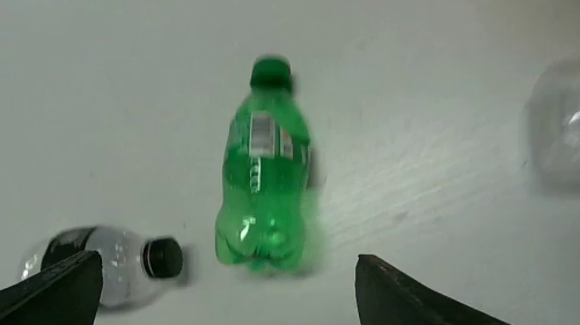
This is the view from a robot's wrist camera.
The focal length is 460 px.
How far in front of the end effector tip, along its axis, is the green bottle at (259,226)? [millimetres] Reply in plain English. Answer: It's 97 mm.
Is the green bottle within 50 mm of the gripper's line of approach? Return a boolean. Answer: false
